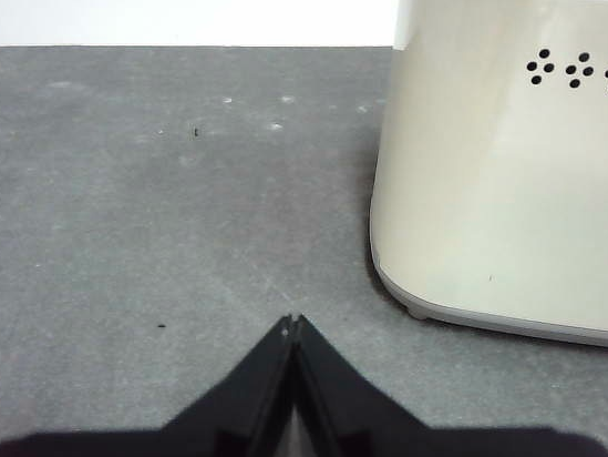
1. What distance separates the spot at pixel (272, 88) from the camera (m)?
0.563
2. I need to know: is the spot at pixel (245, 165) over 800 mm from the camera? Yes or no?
No.
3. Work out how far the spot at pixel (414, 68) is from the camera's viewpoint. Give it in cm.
21.2
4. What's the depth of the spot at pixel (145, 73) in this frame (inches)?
23.3
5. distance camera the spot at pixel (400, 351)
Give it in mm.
259
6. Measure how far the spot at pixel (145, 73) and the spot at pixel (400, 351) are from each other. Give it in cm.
47.5
